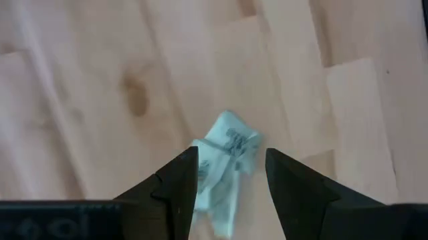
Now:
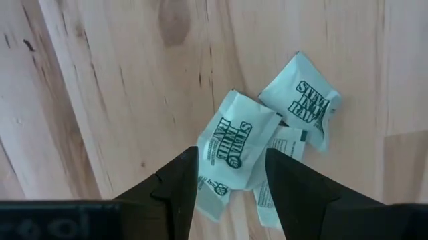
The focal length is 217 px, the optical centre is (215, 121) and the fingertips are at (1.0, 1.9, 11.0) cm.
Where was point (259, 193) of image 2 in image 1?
[215, 212]
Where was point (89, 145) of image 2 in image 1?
[85, 177]
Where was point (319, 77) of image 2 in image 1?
[242, 125]
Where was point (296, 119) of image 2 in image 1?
[229, 155]
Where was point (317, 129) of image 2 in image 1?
[246, 160]
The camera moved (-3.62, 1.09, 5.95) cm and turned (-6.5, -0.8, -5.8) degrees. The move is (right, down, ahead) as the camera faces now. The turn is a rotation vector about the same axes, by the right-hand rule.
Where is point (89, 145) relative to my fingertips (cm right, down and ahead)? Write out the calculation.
Match in image 1: (85, 177)
Lens distortion: small
Corrected for the turn = (85, 177) rotated by (6.5, 0.8, 5.8) degrees = (88, 138)
Shift in y = 138 - 145 = -7 px, too small to triangulate
Depth ~ 13.2 cm
Right of the camera = (x - centre x) * depth / focal length = (89 - 215) * 13.2 / 217 = -7.7 cm
Down from the camera = (y - centre y) * depth / focal length = (145 - 121) * 13.2 / 217 = 1.5 cm
From the fingertips = (right, down, depth) - fingertips = (-7.7, 1.5, 13.2) - (1.0, 1.9, 11.0) = (-8.7, -0.4, 2.2) cm
Between the fingers? no
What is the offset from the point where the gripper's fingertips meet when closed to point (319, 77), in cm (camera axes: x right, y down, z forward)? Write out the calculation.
Match in image 1: (242, 125)
Lens distortion: small
Corrected for the turn = (242, 125) rotated by (6.5, 0.8, 5.8) degrees = (246, 103)
Shift in x = 246 - 319 = -73 px
Pixels from centre = 246 - 215 = 31 px
Depth = (focal length * move right - pixels from centre * move ahead) / shift = (217 * (-3.62) - 31 * 5.95) / (-73) = (-785.54 - 184.45) / (-73) = -969.99 / (-73) = 13.3 cm
Right of the camera = (x - centre x) * depth / focal length = (319 - 215) * 13.3 / 217 = 6.4 cm
Down from the camera = (y - centre y) * depth / focal length = (77 - 121) * 13.3 / 217 = -2.7 cm
From the fingertips = (right, down, depth) - fingertips = (6.4, -2.7, 13.3) - (1.0, 1.9, 11.0) = (5.4, -4.6, 2.3) cm
Between the fingers? no
